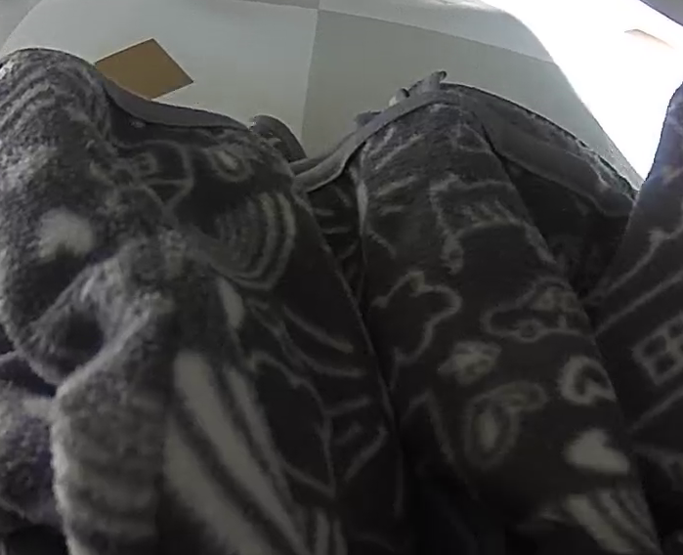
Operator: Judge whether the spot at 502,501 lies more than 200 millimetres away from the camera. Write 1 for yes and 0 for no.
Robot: 0
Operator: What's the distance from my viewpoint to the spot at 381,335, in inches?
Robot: The depth is 5.2 inches.
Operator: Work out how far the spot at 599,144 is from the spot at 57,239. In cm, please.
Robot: Best guess: 32.0 centimetres.
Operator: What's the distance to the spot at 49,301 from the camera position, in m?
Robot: The depth is 0.090 metres.
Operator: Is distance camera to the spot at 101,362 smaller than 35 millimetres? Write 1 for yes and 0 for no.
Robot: 0
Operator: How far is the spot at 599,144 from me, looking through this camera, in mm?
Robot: It's about 357 millimetres away.
